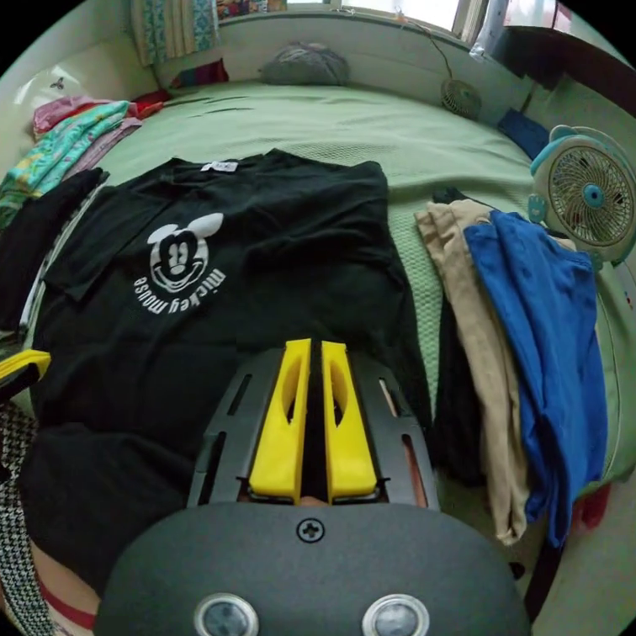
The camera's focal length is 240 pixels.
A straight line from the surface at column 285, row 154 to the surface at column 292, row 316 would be 348 millimeters long.
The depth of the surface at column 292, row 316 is 250 millimeters.
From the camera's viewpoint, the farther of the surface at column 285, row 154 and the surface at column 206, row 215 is the surface at column 285, row 154.
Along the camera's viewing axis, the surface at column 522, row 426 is 136 millimeters out.
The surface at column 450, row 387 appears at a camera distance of 204 millimeters.
